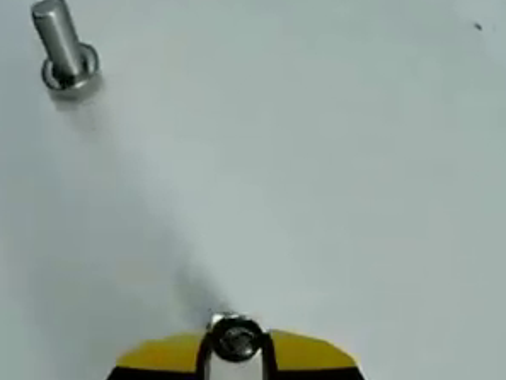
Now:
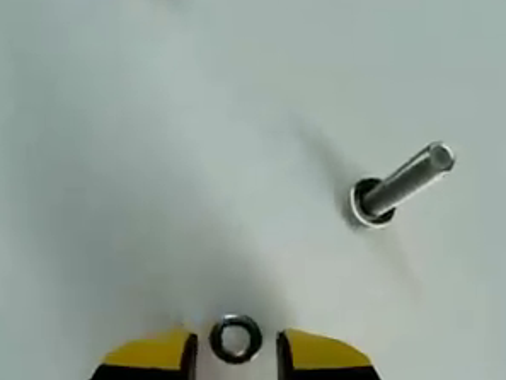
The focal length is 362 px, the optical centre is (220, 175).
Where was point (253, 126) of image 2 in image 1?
[133, 254]
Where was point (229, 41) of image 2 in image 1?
[122, 168]
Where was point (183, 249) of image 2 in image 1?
[76, 349]
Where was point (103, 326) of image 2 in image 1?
out of view
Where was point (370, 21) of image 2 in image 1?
[260, 142]
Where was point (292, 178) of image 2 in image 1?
[162, 300]
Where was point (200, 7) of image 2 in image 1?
[102, 128]
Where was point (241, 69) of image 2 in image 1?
[129, 197]
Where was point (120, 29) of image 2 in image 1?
[34, 147]
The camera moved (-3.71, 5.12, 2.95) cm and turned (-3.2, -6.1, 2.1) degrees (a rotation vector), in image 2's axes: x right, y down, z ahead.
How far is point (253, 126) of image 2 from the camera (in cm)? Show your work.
In image 1: (133, 254)
Lens distortion: small
Without the rotation = (133, 254) rotated by (3.2, 6.1, -2.1) degrees = (176, 234)
Shift in y = 234 - 126 = 108 px
Pixels from centre = 234 - 175 = 59 px
Depth = (focal length * move down - pixels from centre * move ahead) / shift = (362 * 5.12 - 59 * 2.95) / 108 = (1853.44 - 174.05) / 108 = 1679.39 / 108 = 15.5 cm
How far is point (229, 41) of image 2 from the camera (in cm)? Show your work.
In image 1: (122, 168)
Lens distortion: too large to triangulate
Depth ≈ 16.5 cm
